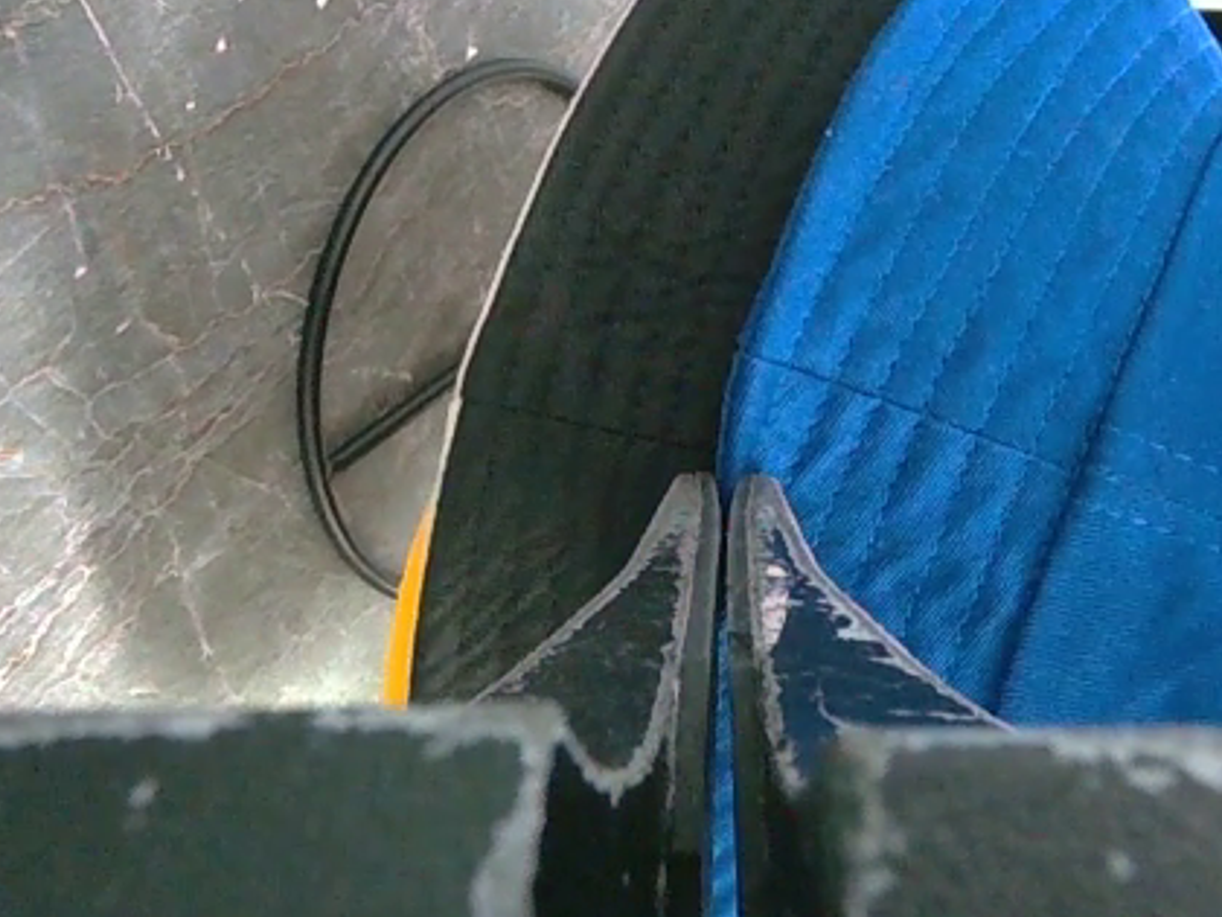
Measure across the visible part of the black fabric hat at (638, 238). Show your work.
True size ≈ 3.1 cm
Endpoints: (537, 188), (753, 296)
Size in the image = √((753 − 537)² + (296 − 188)²) = 241 px
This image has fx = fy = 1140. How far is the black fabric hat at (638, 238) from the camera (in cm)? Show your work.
Depth = focal length × true size ÷ size in the image = 1140 × 3.1 ÷ 241 = 14.7 cm
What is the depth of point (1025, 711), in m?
0.151
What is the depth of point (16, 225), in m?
0.178
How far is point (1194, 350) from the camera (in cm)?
16.9
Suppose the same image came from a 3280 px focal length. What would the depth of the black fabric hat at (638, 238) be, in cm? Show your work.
Depth = focal length × true size ÷ size in the image = 3280 × 3.1 ÷ 241 = 42.2 cm
